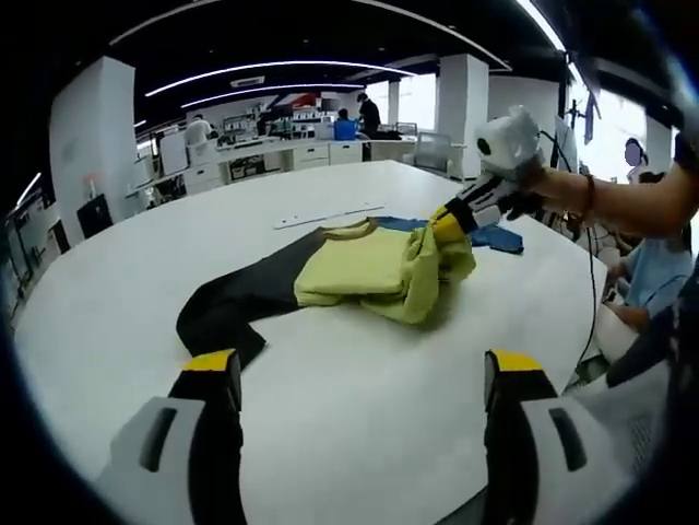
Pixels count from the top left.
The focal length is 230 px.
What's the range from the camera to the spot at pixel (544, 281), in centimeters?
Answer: That's 34.0 cm.
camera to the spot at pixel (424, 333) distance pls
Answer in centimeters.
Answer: It's about 26.8 cm away.
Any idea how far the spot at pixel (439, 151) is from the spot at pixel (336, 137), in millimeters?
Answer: About 1308 mm apart.
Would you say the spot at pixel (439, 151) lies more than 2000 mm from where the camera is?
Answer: Yes.
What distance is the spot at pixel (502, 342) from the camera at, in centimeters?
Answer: Maybe 24.3 cm.
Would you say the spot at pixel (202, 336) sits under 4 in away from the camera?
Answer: No.
